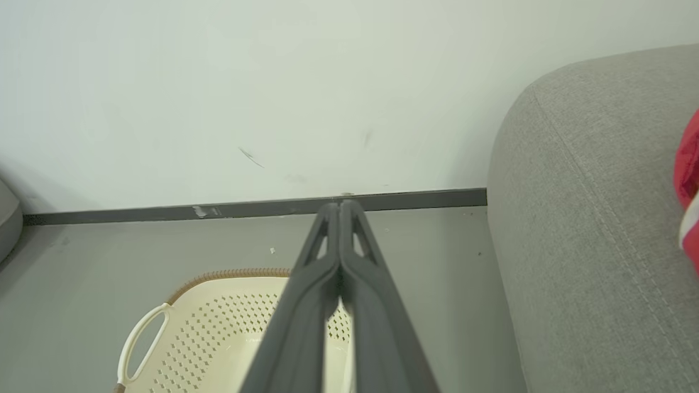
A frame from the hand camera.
The surface at (x=516, y=83) and the surface at (x=231, y=25): distance? Approx. 43.9 cm
Estimate the distance from the camera to the surface at (x=6, y=250). Approx. 79.7 cm
Is the surface at (x=693, y=190) in excess of 10 cm from the lens? Yes or no? Yes
Is the separation between the surface at (x=499, y=255) and the camera under 100 cm? Yes or no? Yes
